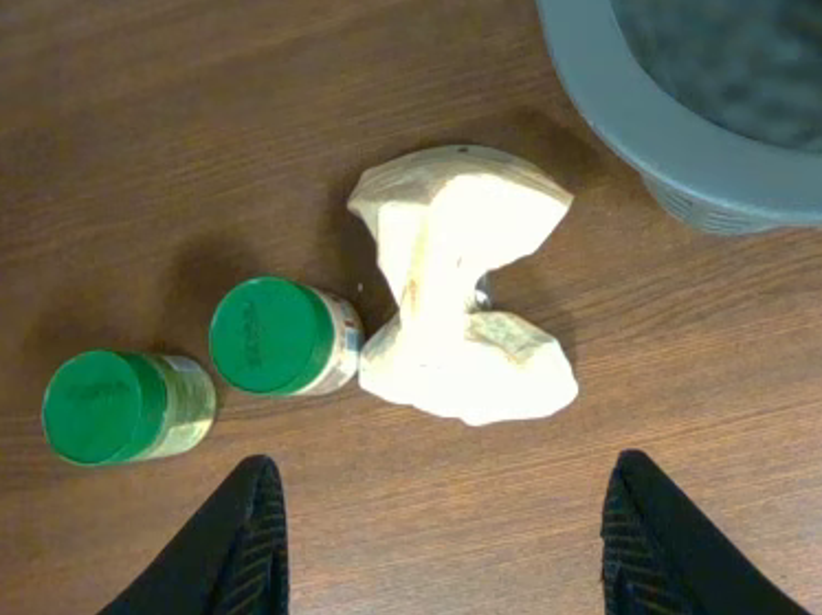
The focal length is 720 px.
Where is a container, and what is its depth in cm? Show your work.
Location: (132, 403)
Opposite edges: (128, 354), (128, 460)
Size in the image = 460 - 354 = 106 px
Physical size ≈ 6.0 cm
Distance = focal length · physical size / size in the image = 720 · 6.0 / 106 = 40.8 cm
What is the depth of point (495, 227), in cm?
41.9
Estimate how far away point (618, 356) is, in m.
0.441
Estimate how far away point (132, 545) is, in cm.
47.7
